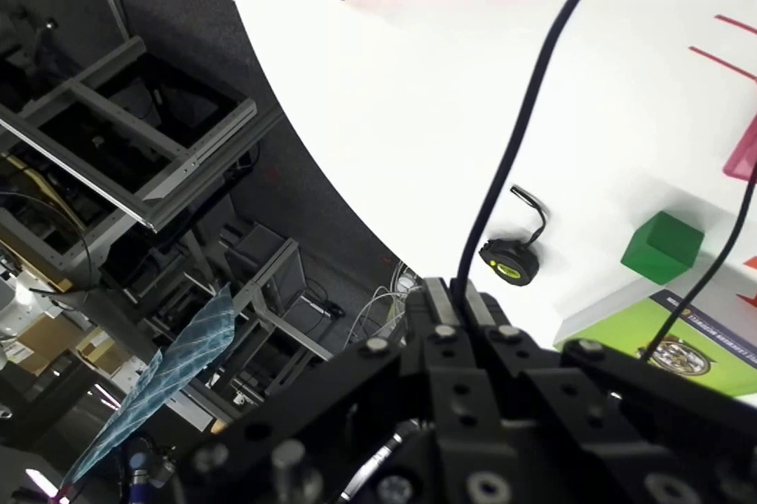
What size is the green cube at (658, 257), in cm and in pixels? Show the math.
True size: about 7.1 cm
Opposite edges: (648, 278), (679, 220)
Size in pixels = sqrt((679 - 648)^2 + (278 - 220)^2) = 66 px
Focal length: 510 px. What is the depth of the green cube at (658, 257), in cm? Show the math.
Distance = focal length * true size / size in pixels = 510 * 7.1 / 66 = 54.9 cm
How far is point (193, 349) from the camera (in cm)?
171.8
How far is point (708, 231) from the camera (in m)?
0.551
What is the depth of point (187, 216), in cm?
373.1
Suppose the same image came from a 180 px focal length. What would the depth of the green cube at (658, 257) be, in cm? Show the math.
Distance = focal length * true size / size in pixels = 180 * 7.1 / 66 = 19.4 cm
